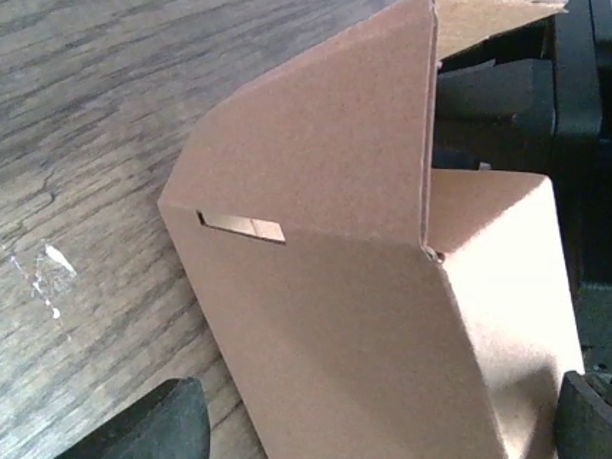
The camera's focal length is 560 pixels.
Question: To center the paper box at [382, 294] on the gripper's axis, what sideways and vertical motion is required?
Answer: 0 mm right, 21 mm up.

